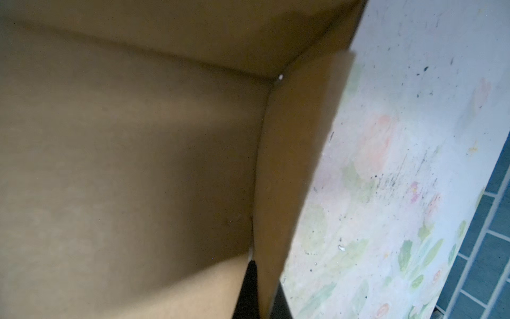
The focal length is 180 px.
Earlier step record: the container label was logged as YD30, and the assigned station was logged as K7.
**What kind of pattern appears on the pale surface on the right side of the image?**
The pale surface bears a faded floral pattern in soft pink and green tones.

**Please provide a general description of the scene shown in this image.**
The image shows a close view of a brown cardboard object with open interior surfaces, occupying the left and centre of the frame. To its right is a pale surface with faded floral markings, and a dark tiled area with light lines is visible at the far right. Dark gripper tips appear at the bottom edge.

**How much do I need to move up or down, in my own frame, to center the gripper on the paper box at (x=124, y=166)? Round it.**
Up by 6 centimetres

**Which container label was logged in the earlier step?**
The container label was logged as YD30.

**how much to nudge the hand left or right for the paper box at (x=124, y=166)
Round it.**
Left by 5 centimetres

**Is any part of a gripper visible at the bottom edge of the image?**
Yes, it is.

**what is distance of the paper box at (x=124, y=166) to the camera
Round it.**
7 centimetres

